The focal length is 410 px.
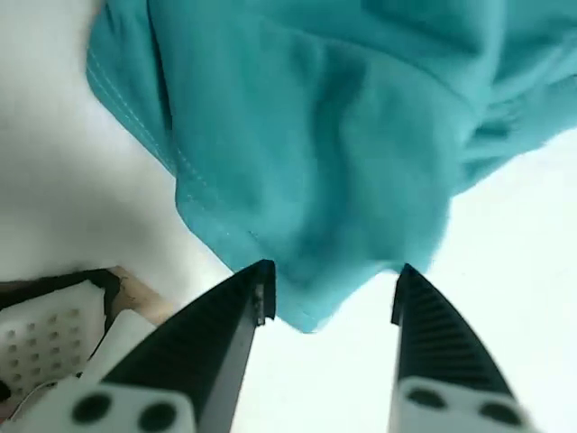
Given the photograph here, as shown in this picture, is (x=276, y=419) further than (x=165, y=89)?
Yes

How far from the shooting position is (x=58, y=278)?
185mm

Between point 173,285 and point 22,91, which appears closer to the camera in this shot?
point 22,91

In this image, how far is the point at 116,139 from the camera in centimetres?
16.0

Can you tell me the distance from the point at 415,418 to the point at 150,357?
0.181 ft

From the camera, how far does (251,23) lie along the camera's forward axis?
5.52 inches

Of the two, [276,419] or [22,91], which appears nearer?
[22,91]

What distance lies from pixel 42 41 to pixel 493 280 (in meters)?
0.208

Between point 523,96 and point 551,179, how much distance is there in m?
0.040

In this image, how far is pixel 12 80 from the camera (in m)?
0.150

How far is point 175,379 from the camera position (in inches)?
3.21

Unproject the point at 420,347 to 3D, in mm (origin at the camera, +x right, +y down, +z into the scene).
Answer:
(27, 29, 92)

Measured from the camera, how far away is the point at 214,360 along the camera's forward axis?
0.088 metres

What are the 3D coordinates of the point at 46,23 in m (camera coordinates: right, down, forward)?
(-0.088, -0.068, 0.142)

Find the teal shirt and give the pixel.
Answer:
[334, 136]

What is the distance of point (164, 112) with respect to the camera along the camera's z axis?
0.153 m

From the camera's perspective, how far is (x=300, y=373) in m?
0.210

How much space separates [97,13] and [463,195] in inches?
6.06
